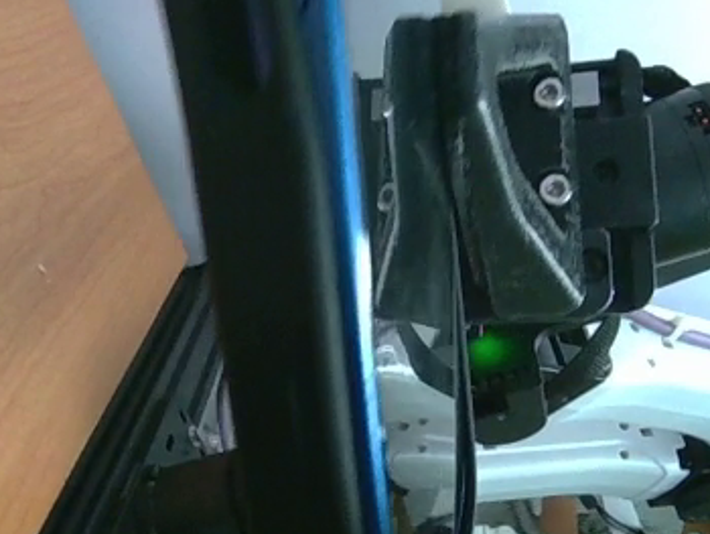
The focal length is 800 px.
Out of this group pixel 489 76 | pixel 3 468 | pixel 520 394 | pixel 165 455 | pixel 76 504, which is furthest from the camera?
pixel 165 455

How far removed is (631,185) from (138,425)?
0.392 meters

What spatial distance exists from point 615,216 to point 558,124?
3.4 centimetres

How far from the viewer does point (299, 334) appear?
74 millimetres

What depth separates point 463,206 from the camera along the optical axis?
0.437 ft

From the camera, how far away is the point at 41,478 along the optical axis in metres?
0.399

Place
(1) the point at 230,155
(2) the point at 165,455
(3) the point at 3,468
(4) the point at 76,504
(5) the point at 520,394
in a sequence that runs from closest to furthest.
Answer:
1. (1) the point at 230,155
2. (5) the point at 520,394
3. (3) the point at 3,468
4. (4) the point at 76,504
5. (2) the point at 165,455

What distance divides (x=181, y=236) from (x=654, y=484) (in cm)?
45.0

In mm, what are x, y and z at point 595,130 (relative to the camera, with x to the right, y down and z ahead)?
(57, -32, 194)

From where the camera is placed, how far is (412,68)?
0.387 feet

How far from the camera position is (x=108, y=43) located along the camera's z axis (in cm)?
66.4

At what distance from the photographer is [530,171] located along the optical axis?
169mm

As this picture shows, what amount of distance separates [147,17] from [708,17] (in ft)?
1.486

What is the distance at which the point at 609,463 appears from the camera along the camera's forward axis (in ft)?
1.419

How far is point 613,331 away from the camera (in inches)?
13.53

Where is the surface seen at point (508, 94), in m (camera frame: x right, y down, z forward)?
(0.032, -0.036, 0.171)

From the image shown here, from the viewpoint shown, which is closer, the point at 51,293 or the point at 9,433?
the point at 9,433

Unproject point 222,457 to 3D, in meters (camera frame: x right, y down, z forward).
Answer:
(-0.082, 0.117, 0.479)

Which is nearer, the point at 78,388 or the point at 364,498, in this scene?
the point at 364,498

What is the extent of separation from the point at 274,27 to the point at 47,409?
40.0 centimetres

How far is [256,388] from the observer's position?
3.00 inches

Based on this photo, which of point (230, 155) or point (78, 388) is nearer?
point (230, 155)

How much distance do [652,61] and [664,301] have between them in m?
0.223
